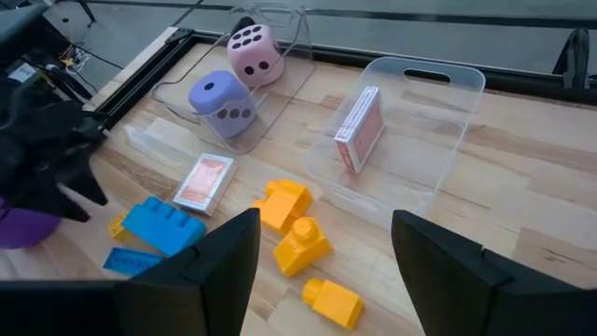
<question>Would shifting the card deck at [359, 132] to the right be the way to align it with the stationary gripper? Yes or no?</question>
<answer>No.</answer>
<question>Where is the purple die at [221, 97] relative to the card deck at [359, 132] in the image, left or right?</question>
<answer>Left.</answer>
